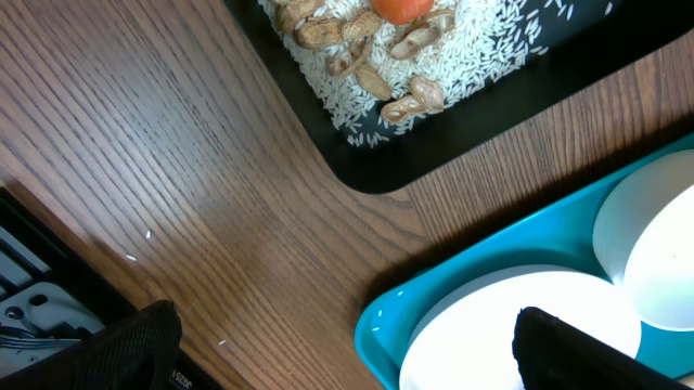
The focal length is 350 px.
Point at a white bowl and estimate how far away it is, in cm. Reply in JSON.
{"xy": [644, 221], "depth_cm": 19.3}
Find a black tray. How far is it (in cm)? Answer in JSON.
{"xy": [596, 43], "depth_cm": 17.4}
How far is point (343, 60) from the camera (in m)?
0.17
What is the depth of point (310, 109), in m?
0.18
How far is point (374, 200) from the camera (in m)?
0.22
